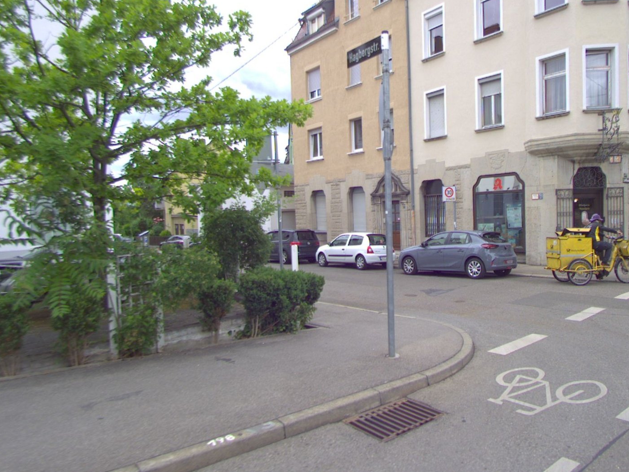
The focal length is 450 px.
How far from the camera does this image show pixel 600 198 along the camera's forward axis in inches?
566

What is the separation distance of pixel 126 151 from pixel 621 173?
579 inches

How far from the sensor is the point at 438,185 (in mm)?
20261

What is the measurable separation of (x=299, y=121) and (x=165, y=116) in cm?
198

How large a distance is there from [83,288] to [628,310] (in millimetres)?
8371

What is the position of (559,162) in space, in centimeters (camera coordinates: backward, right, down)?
(-1418, 816, -234)

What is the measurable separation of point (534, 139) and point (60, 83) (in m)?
14.0

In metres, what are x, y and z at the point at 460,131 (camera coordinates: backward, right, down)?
(-17.20, 5.81, -3.99)

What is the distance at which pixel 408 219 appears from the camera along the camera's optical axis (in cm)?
1968

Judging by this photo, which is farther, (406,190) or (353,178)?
(353,178)

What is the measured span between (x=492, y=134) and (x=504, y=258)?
5692 mm

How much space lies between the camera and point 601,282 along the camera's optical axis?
11052 millimetres

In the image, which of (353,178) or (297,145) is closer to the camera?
(353,178)

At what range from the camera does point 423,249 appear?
14.4 m

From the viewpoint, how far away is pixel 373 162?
21315 millimetres

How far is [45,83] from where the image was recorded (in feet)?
14.7

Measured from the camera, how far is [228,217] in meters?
8.07

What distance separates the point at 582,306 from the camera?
7.92 metres

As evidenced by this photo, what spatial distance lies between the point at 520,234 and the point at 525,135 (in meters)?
3.41

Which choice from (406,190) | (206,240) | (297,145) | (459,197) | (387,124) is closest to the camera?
(387,124)

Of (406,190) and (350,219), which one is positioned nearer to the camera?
(406,190)

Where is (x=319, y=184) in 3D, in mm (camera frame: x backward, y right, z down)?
(-24907, 329, -2747)

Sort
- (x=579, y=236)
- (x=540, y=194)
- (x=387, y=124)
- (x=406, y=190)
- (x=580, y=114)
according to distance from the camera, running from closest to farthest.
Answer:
(x=387, y=124)
(x=579, y=236)
(x=580, y=114)
(x=540, y=194)
(x=406, y=190)
